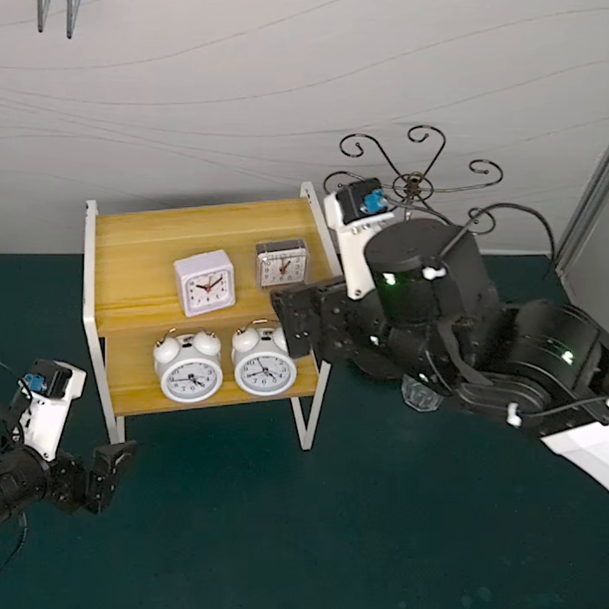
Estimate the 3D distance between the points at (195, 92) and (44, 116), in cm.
24.6
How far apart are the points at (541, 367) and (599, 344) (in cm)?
5.2
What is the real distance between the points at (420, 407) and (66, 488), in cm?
61.4
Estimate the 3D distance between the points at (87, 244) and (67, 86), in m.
0.369
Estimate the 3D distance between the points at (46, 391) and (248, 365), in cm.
28.7
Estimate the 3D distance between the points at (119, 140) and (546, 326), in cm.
82.2
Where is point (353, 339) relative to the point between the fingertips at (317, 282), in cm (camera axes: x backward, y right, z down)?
8.4, 2.0, 5.4
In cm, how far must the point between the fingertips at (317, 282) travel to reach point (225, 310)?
12.3
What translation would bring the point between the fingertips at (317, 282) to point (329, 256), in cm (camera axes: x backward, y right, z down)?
-11.7, 2.9, -3.8
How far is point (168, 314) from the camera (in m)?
0.726
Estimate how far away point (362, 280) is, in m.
0.437
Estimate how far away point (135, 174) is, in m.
1.092
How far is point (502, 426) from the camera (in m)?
0.408
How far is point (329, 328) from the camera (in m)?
0.534
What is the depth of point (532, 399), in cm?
39.0
